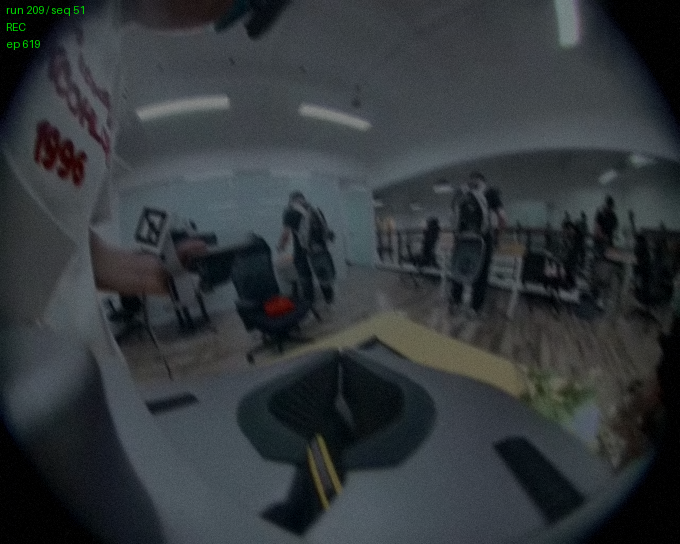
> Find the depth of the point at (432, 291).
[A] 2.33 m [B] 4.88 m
[A] 2.33 m
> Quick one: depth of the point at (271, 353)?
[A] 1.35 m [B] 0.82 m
[A] 1.35 m
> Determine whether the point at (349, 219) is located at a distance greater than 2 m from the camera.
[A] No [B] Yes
[B] Yes
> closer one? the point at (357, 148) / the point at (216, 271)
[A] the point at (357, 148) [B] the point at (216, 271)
[B] the point at (216, 271)
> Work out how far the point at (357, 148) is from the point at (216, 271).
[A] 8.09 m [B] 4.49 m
[B] 4.49 m
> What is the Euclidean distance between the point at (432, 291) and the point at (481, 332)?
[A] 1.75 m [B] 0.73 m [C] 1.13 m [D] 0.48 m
[C] 1.13 m
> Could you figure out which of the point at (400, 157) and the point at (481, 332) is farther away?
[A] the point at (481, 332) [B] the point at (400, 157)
[B] the point at (400, 157)
